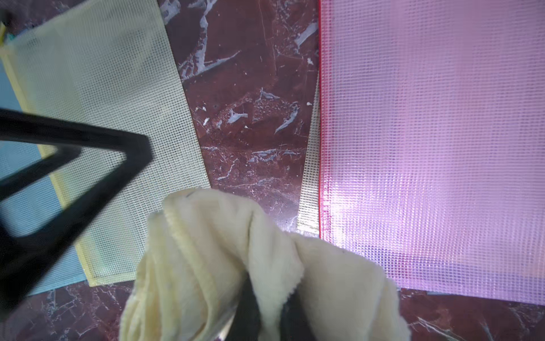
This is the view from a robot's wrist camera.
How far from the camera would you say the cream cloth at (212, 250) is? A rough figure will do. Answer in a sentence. I'd estimate 8 cm.
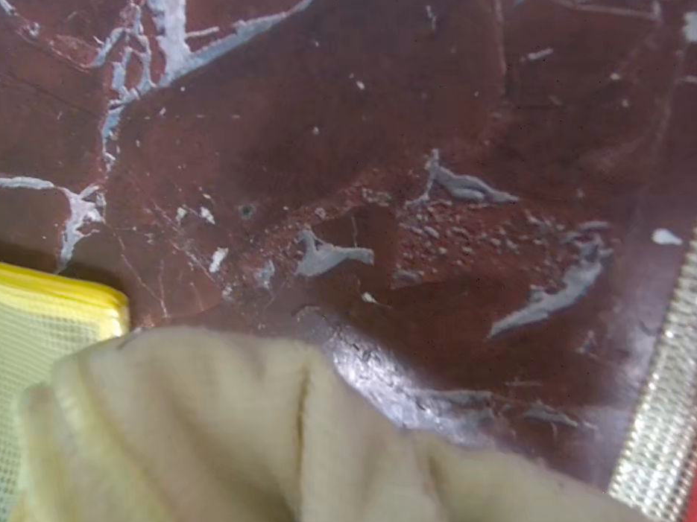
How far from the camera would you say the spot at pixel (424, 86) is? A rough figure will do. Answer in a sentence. I'd estimate 12 cm.
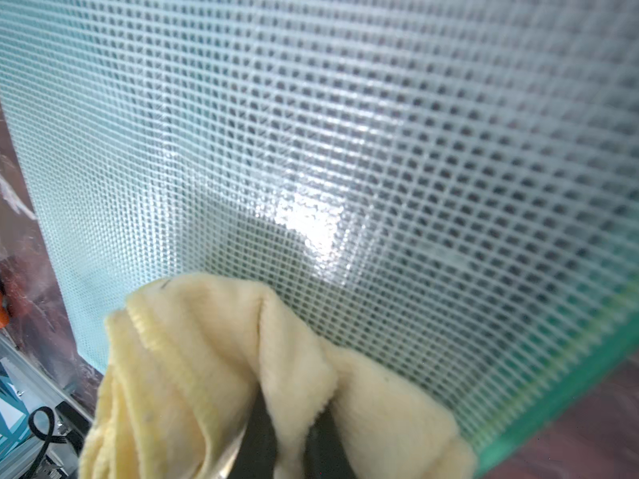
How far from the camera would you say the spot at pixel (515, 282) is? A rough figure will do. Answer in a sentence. I'd estimate 7 cm.
